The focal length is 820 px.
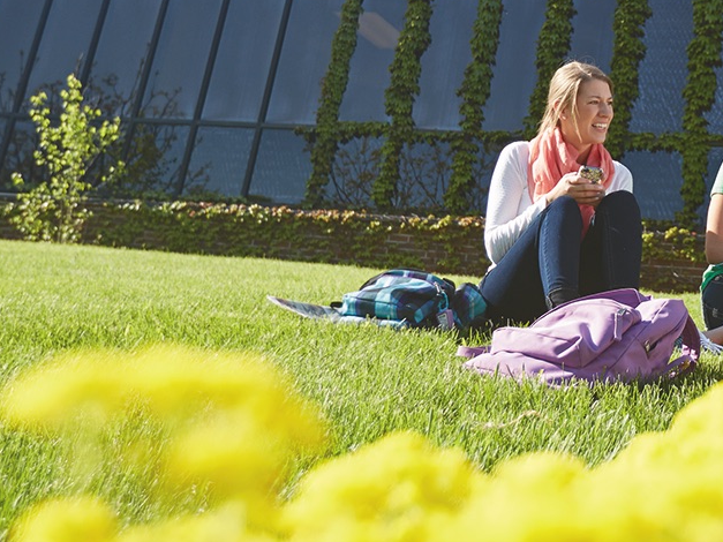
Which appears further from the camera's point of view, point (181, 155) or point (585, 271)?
point (181, 155)

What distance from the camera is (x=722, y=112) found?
34.0 feet

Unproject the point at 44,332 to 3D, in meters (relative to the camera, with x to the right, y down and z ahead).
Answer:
(-0.91, 0.18, 2.61)

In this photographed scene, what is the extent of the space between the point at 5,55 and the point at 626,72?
9.90 m

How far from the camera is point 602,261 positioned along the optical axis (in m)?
3.14

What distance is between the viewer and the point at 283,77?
12887 mm

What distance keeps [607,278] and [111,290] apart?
2.54 metres

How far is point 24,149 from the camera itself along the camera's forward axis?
13.6 meters

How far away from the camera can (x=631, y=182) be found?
11.8 ft

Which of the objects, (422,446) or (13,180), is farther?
(13,180)

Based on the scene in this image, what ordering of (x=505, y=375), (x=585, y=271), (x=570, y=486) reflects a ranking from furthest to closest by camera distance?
(x=585, y=271)
(x=505, y=375)
(x=570, y=486)

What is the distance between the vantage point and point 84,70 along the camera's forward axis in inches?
543

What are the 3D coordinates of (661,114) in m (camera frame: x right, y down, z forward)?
(4.09, -2.13, 10.71)

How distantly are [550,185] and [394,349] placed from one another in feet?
4.19

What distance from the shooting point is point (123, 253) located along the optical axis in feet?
31.7

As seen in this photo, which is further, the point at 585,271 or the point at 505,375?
the point at 585,271

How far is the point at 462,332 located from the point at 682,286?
7.43 meters

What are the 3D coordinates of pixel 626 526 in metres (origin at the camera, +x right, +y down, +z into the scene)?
(0.11, 0.11, 0.35)

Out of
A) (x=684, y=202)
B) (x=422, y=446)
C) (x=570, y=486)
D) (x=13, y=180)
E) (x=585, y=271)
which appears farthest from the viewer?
(x=13, y=180)

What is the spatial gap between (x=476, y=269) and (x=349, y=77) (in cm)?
380

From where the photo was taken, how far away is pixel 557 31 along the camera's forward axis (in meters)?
11.3

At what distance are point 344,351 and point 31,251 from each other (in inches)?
258

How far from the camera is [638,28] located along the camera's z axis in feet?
35.8
